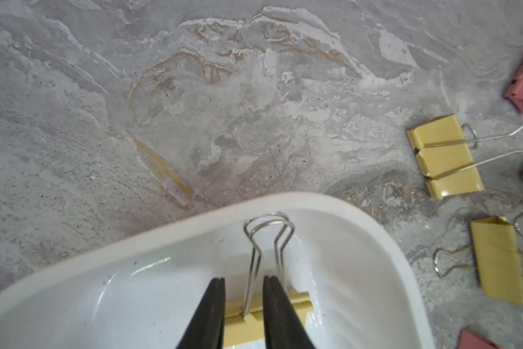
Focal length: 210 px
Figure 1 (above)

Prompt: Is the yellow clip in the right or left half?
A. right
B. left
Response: A. right

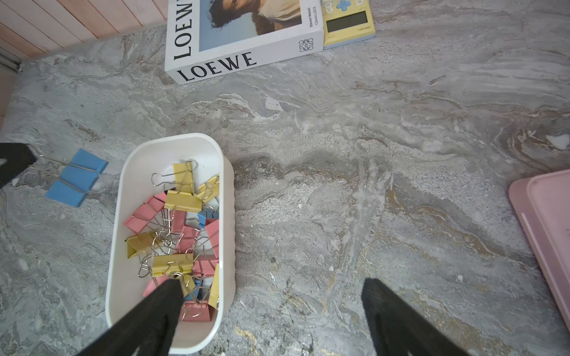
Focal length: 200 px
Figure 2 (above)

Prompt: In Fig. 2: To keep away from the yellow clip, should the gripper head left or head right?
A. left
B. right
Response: B. right

